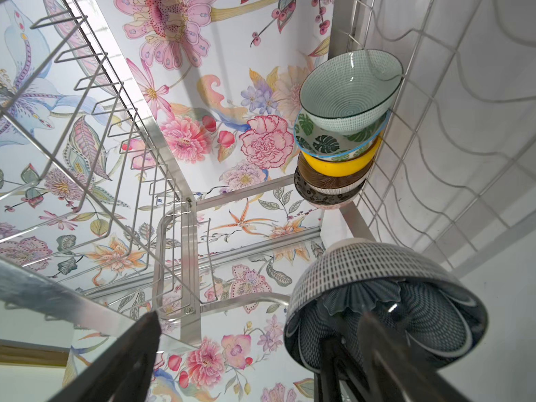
To centre the pale mint bowl at (349, 90), which direction would be counterproductive to pan, left or right?
left
In a left-to-right mirrored copy of this picture, which half holds the pale mint bowl at (349, 90): left or right?
left
